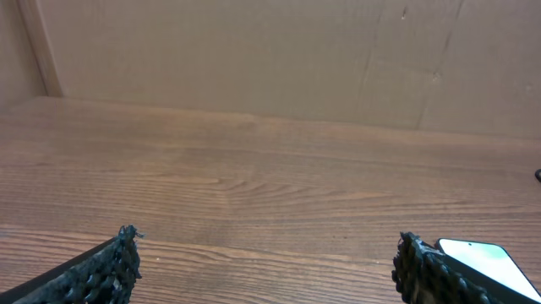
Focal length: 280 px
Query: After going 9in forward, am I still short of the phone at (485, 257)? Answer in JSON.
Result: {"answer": false}
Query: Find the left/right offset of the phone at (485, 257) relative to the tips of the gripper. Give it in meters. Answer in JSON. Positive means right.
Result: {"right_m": 0.240}
